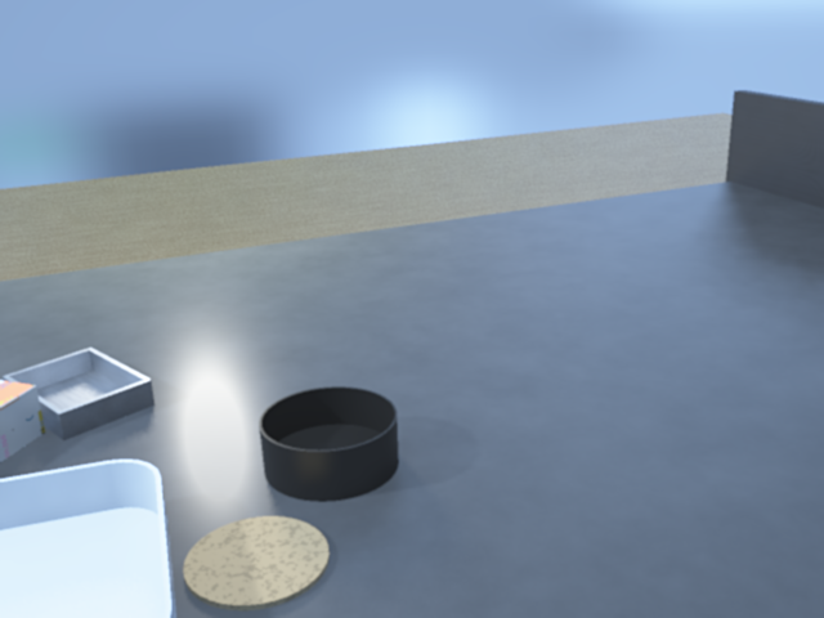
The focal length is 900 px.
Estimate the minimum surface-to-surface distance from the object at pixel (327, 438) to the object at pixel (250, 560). 2.8 centimetres.
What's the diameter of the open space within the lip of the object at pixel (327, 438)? 10.0 centimetres.
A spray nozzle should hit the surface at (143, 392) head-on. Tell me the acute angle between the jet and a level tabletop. 0°.
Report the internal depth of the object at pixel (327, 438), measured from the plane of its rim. 3.3 centimetres.
